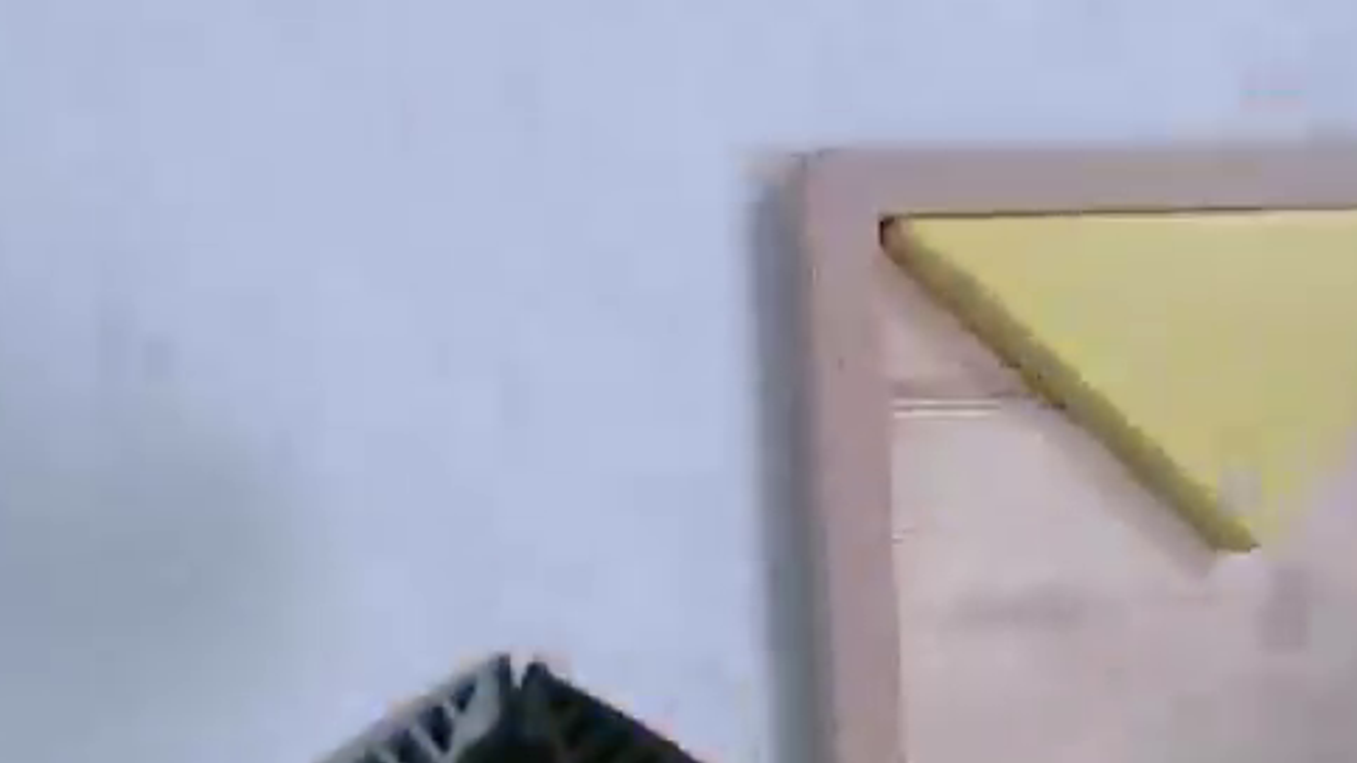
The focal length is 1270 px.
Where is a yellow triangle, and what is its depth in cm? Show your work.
Pixel: (1207, 346)
Edge pixels: (1184, 212), (1188, 521)
Size in pixels = sqrt((1188 - 1184)**2 + (521 - 212)**2) = 309 px
Physical size ~ 4.1 cm
Distance from the camera = focal length * physical size / size in pixels = 1270 * 4.1 / 309 = 16.9 cm
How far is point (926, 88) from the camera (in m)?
0.177
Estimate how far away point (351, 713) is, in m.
0.168
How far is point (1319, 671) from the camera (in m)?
0.176
